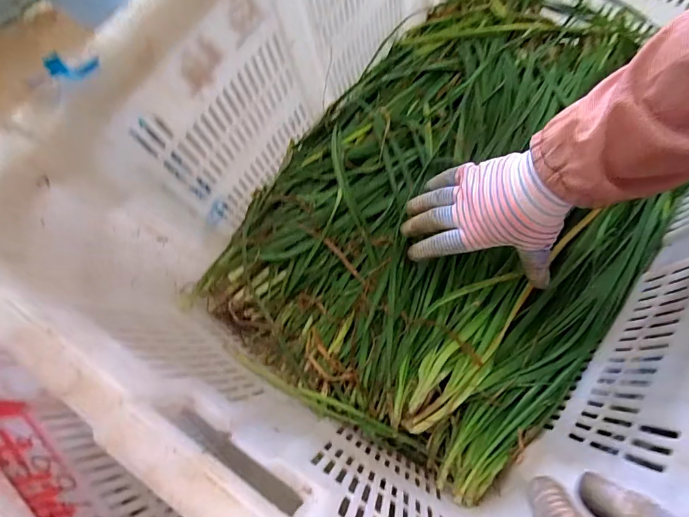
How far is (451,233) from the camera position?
0.378m

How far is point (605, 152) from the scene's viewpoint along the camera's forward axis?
0.847 ft

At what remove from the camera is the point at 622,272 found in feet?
1.339

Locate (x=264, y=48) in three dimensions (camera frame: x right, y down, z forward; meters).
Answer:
(-0.078, -0.209, 0.410)

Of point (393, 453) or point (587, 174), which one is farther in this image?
point (393, 453)

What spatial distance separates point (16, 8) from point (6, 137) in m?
0.774

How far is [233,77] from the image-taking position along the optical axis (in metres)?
0.398

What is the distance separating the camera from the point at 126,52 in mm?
303

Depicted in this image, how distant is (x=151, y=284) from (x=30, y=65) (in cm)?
60.0

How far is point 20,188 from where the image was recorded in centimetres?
28.9

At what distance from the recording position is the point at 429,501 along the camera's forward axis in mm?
361

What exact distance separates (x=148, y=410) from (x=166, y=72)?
9.98 inches

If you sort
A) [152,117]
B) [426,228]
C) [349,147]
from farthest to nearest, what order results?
[349,147] → [426,228] → [152,117]

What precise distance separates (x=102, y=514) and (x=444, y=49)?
0.595 m

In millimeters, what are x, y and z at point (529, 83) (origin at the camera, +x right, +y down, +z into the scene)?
(234, -220, 488)

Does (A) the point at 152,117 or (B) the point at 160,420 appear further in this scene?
(A) the point at 152,117

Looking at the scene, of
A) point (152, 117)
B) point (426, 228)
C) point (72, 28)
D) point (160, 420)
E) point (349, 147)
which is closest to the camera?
point (160, 420)

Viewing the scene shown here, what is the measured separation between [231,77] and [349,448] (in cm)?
36.6

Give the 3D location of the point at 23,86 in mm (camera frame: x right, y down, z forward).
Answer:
(-553, -301, 758)

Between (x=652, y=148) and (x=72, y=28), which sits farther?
(x=72, y=28)

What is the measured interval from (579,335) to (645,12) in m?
0.433

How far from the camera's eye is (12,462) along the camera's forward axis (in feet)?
0.963

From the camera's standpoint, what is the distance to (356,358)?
446 millimetres
